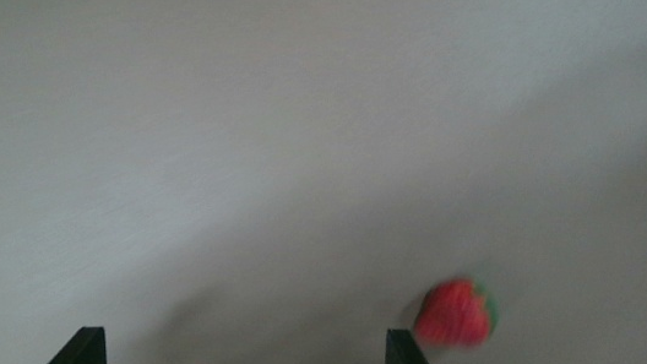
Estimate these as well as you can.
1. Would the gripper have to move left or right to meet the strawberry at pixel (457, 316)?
right
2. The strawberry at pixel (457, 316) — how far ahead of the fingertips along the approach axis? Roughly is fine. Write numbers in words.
three inches
